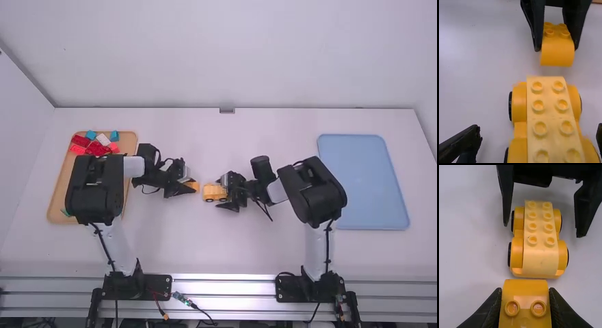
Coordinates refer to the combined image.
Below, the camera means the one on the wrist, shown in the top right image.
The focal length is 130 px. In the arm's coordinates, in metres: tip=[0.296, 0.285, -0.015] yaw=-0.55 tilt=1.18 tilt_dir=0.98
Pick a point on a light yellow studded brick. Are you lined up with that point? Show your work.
Light yellow studded brick: at (548, 115)
Going straight down, the gripper lands at: (538, 131)
Error right in the picture ≈ 0.006 m
Error up in the picture ≈ 0.006 m
Picture right, in the arm's axes = (cos(yaw), sin(yaw)) = (cos(-0.55), sin(-0.55)) = (0.853, -0.523)
Picture up, in the arm's axes = (-sin(yaw), cos(yaw)) = (0.523, 0.853)
Move = error right × picture right + error up × picture up = 0.006 × (0.853, -0.523) + 0.006 × (0.523, 0.853) = (0.008, 0.002) m
Target = tip + move = (0.296, 0.285) + (0.008, 0.002) = (0.304, 0.287) m
Length of the move = √(0.008² + 0.002²) = 0.008 m
Lined up (within 0.02 m)? 0.008 < 0.02, so yes
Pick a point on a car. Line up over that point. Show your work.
Car: at (545, 101)
Going straight down, the gripper lands at: (538, 131)
Error right in the picture ≈ 0.004 m
Error up in the picture ≈ 0.017 m
Picture right, in the arm's axes = (cos(yaw), sin(yaw)) = (cos(-0.55), sin(-0.55)) = (0.853, -0.523)
Picture up, in the arm's axes = (-sin(yaw), cos(yaw)) = (0.523, 0.853)
Move = error right × picture right + error up × picture up = 0.004 × (0.853, -0.523) + 0.017 × (0.523, 0.853) = (0.012, 0.012) m
Target = tip + move = (0.296, 0.285) + (0.012, 0.012) = (0.308, 0.297) m
Length of the move = √(0.012² + 0.012²) = 0.017 m
Lined up already (within 0.02 m)? 0.017 < 0.02, so yes
